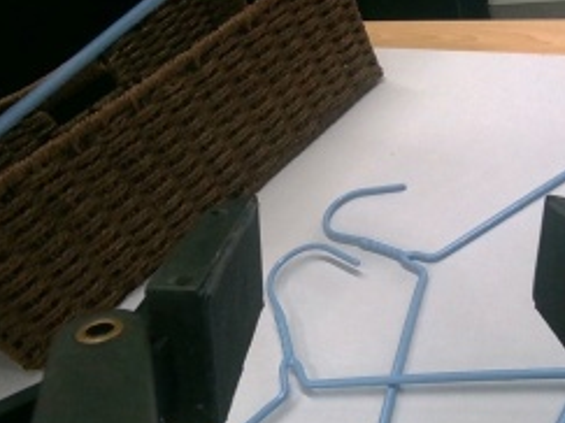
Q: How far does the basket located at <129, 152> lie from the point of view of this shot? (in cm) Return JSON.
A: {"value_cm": 36.0}
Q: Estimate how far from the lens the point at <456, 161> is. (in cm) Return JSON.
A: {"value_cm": 33.7}
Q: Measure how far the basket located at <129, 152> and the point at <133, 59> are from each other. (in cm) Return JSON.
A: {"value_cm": 27.2}
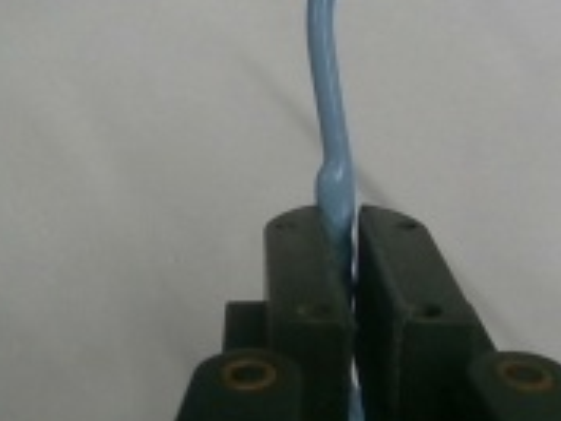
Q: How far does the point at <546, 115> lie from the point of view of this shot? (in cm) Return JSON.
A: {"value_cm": 19.2}
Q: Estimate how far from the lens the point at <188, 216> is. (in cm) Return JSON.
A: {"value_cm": 17.5}
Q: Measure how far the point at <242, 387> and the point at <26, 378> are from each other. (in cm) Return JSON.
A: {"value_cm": 10.9}
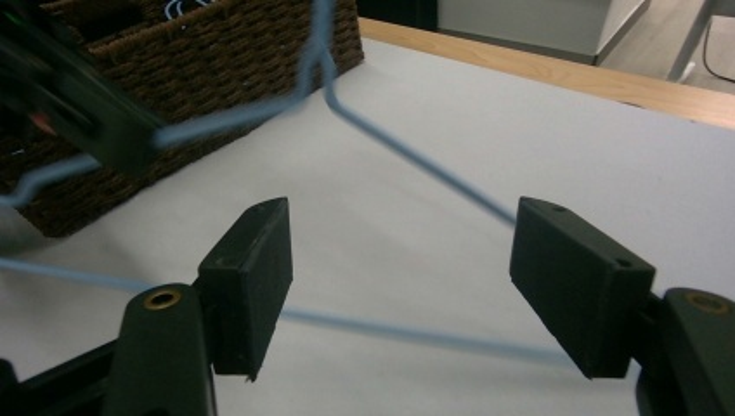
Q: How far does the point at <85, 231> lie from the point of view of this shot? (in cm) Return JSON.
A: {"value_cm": 31.6}
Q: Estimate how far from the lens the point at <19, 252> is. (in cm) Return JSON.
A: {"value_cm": 30.8}
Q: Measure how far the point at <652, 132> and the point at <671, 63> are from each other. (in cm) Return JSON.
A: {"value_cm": 164.2}
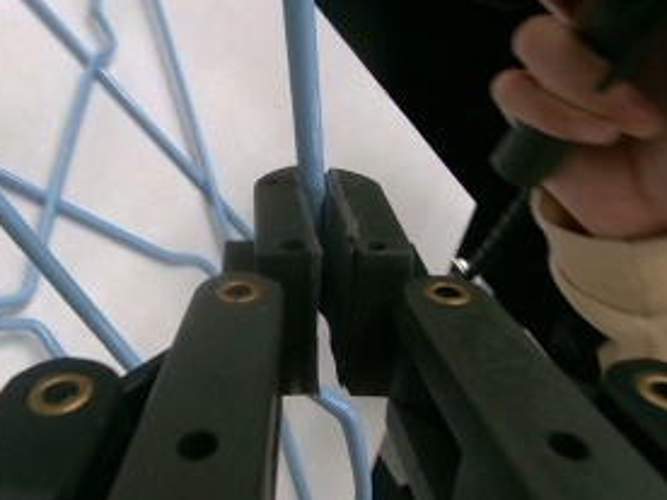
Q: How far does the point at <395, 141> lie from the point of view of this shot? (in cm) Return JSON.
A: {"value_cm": 43.3}
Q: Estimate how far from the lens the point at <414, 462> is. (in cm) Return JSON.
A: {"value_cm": 7.9}
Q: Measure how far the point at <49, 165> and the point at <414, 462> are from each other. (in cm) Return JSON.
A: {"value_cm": 20.4}
